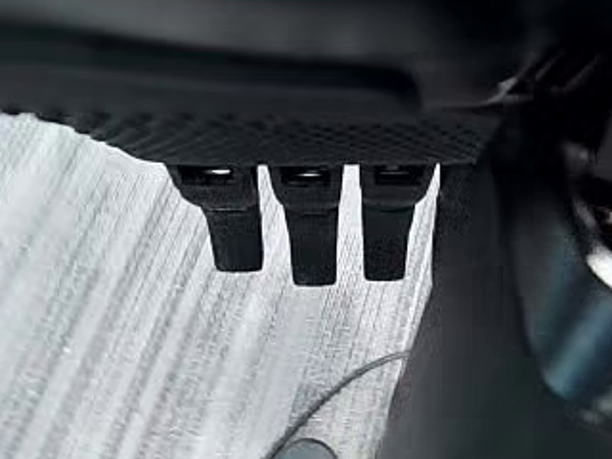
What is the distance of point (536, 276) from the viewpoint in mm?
62

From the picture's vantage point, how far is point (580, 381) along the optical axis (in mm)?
59

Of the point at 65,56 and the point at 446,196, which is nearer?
the point at 65,56

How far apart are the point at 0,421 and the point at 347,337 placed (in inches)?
13.83

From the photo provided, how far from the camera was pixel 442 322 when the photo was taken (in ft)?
0.281

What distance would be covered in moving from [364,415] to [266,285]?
175mm

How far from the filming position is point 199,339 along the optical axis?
0.637 metres

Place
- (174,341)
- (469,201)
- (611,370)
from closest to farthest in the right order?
(611,370) < (469,201) < (174,341)

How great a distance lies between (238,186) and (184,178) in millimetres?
12

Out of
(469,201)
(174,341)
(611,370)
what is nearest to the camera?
(611,370)

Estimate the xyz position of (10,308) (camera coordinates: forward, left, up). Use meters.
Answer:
(0.649, 0.304, -0.083)

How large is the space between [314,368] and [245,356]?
74mm

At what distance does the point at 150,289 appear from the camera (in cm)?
65.1

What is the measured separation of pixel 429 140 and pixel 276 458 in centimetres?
58.0

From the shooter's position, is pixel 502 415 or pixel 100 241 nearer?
pixel 502 415

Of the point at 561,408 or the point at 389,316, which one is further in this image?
the point at 389,316

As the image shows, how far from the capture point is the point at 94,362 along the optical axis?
632 mm

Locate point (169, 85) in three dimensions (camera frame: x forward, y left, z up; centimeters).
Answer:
(6.6, 1.5, 1.6)

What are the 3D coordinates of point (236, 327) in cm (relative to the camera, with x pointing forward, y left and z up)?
(63.9, 7.3, -10.6)

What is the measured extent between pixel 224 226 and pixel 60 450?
1.783 ft

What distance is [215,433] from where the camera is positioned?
61.5cm

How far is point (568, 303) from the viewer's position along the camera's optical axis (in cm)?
5.8

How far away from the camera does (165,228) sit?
67.0cm
